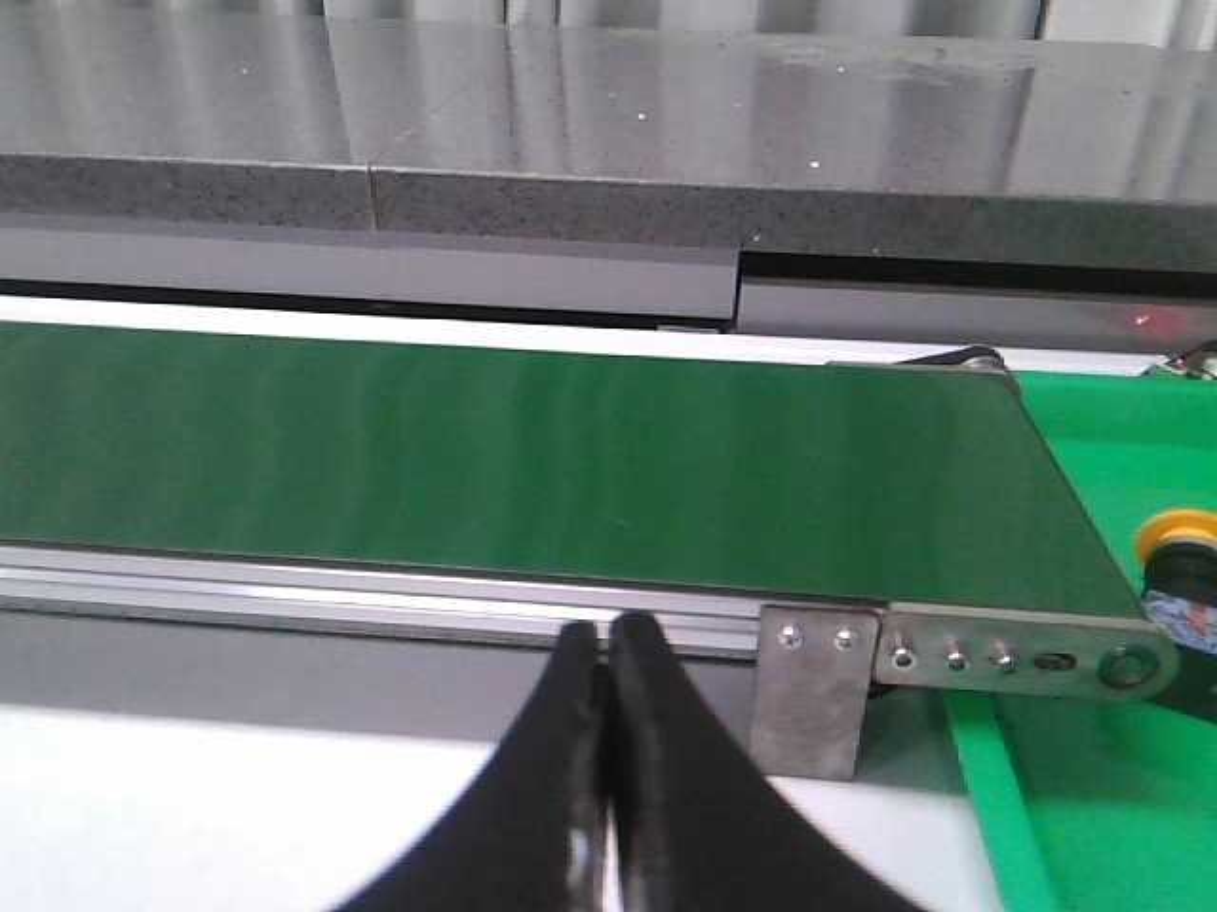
Is the width of the metal bracket at pixel 818,686 above 0.9 in? Write 1 for yes and 0 for no.
Answer: 1
Which lies at a shorter distance from the camera: the metal bracket at pixel 818,686 or the button at pixel 1179,555?
Answer: The metal bracket.
